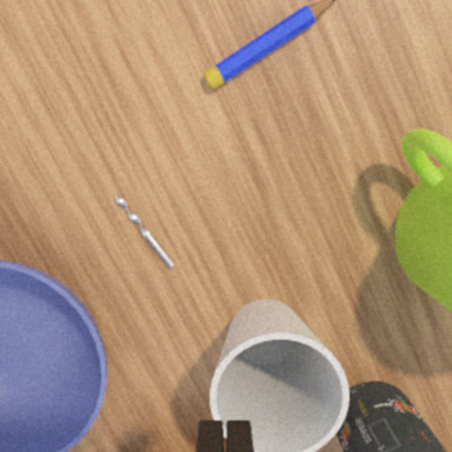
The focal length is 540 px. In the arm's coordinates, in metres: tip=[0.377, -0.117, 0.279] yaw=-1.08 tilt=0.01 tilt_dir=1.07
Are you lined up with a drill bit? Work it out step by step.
Drill bit: pixel (146, 232)
Spot straight below the gripper: (225, 289)
Error right in the image ~ -0.049 m
Error up in the image ~ 0.038 m
Image right, in the arm's axes = (cos(yaw), sin(yaw)) = (cos(-1.08), sin(-1.08)) = (0.471, -0.882)
Image up, in the arm's axes = (-sin(yaw), cos(yaw)) = (0.882, 0.471)
Move = error right * image right + error up * image up = -0.049 * (0.471, -0.882) + 0.038 * (0.882, 0.471) = (0.010, 0.061) m
Goal = tip + move = (0.377, -0.117) + (0.010, 0.061) = (0.387, -0.056) m
Length of the move = sqrt(0.010**2 + 0.061**2) = 0.062 m
Lined up (within 0.02 m)? 0.062 >= 0.02, so no
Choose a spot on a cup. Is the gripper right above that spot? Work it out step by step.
Cup: pixel (278, 383)
Spot straight below the gripper: (225, 289)
Error right in the image ~ 0.033 m
Error up in the image ~ -0.051 m
Image right, in the arm's axes = (cos(yaw), sin(yaw)) = (cos(-1.08), sin(-1.08)) = (0.471, -0.882)
Image up, in the arm's axes = (-sin(yaw), cos(yaw)) = (0.882, 0.471)
Move = error right * image right + error up * image up = 0.033 * (0.471, -0.882) + (-0.051) * (0.882, 0.471) = (-0.029, -0.053) m
Goal = tip + move = (0.377, -0.117) + (-0.029, -0.053) = (0.348, -0.170) m
Length of the move = sqrt((-0.029)**2 + (-0.053)**2) = 0.060 m
Lined up (within 0.02 m)? 0.060 >= 0.02, so no
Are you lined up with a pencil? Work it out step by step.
Pencil: pixel (266, 42)
Spot straight below the gripper: (225, 289)
Error right in the image ~ 0.024 m
Error up in the image ~ 0.146 m
Image right, in the arm's axes = (cos(yaw), sin(yaw)) = (cos(-1.08), sin(-1.08)) = (0.471, -0.882)
Image up, in the arm's axes = (-sin(yaw), cos(yaw)) = (0.882, 0.471)
Move = error right * image right + error up * image up = 0.024 * (0.471, -0.882) + 0.146 * (0.882, 0.471) = (0.140, 0.048) m
Goal = tip + move = (0.377, -0.117) + (0.140, 0.048) = (0.517, -0.069) m
Length of the move = sqrt(0.140**2 + 0.048**2) = 0.148 m
Lined up (within 0.02 m)? 0.148 >= 0.02, so no
